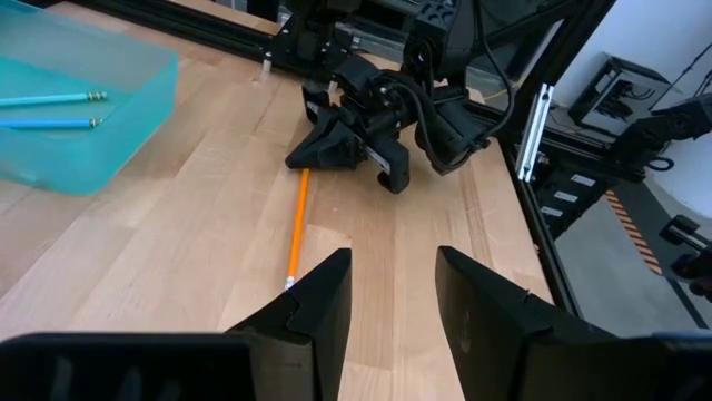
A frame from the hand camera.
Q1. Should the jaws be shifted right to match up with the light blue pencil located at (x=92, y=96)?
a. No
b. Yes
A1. a. No

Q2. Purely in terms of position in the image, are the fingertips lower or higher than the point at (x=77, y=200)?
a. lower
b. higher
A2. a. lower

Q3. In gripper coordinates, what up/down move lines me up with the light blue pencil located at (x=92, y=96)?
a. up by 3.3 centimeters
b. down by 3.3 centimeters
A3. a. up by 3.3 centimeters

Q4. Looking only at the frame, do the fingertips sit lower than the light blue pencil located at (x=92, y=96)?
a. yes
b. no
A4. a. yes

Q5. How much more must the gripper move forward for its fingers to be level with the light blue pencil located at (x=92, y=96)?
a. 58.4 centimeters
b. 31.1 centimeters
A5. b. 31.1 centimeters

